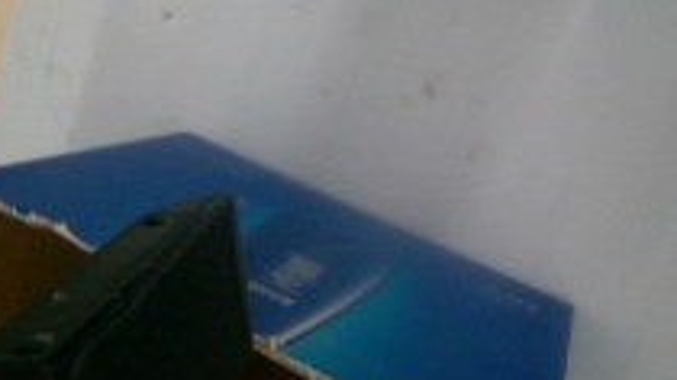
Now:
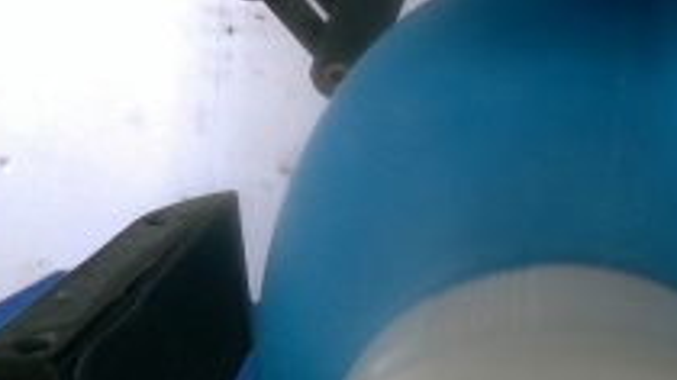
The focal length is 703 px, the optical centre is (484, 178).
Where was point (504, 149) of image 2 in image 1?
moved
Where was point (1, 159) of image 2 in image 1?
[166, 13]
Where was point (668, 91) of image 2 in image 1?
moved
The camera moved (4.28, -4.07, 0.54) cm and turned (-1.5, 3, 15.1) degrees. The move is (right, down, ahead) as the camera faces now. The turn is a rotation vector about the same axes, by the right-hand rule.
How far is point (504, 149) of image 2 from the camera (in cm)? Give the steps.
Same point in image 1: it moved, so can't triangulate
Depth ≈ 8.2 cm
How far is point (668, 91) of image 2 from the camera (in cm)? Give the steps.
Same point in image 1: it moved, so can't triangulate
Depth ≈ 8.4 cm
